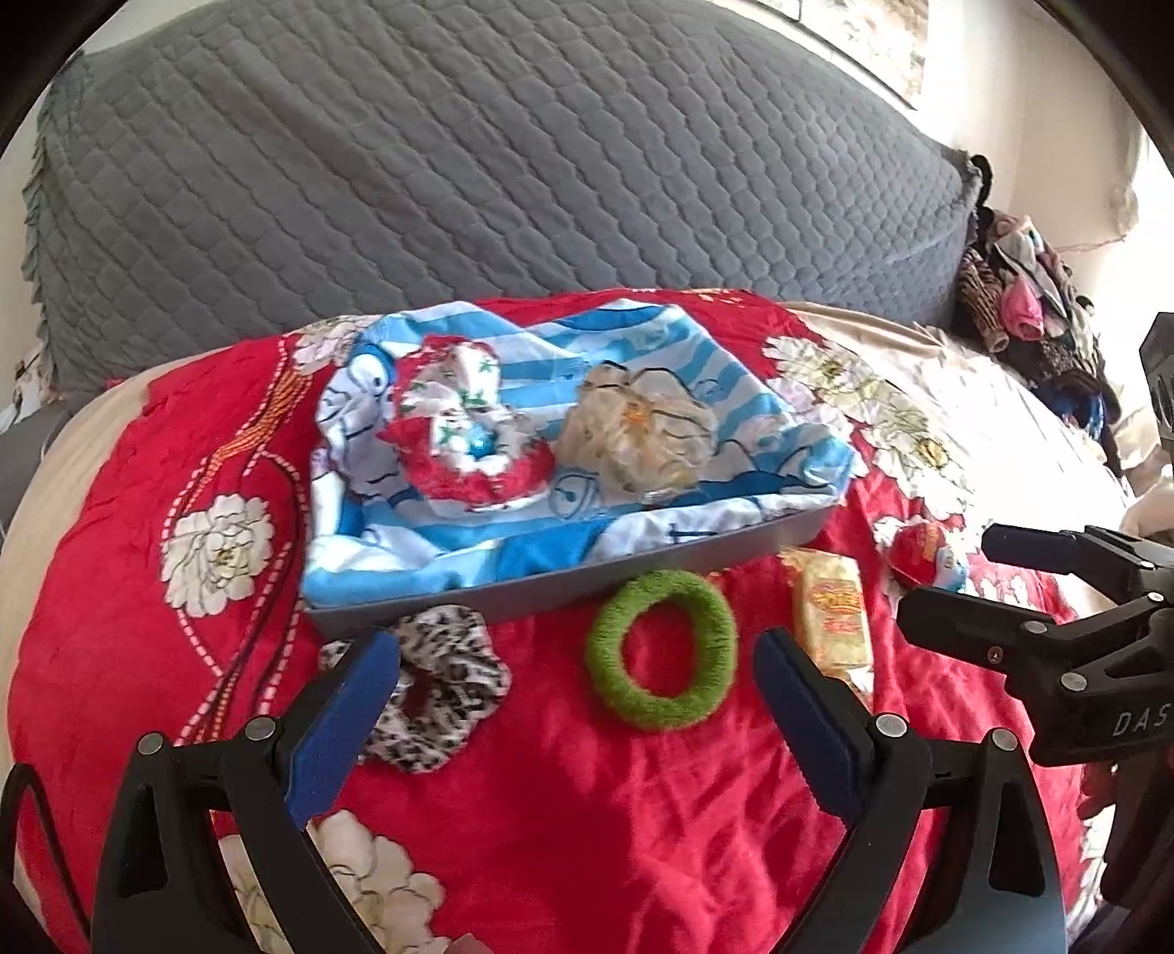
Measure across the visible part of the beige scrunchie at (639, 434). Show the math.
True size ≈ 8.1 cm
Edges: (575, 402), (705, 469)
Size in the image = √((705 - 575)² + (469 - 402)²) = 146 px
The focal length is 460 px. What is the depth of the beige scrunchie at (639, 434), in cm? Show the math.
Depth = focal length × true size / size in the image = 460 × 8.1 / 146 = 25.5 cm
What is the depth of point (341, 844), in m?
0.134
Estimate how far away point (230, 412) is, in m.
0.298
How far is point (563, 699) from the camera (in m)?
0.193
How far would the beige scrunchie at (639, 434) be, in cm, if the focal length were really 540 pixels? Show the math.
Depth = focal length × true size / size in the image = 540 × 8.1 / 146 = 30.0 cm
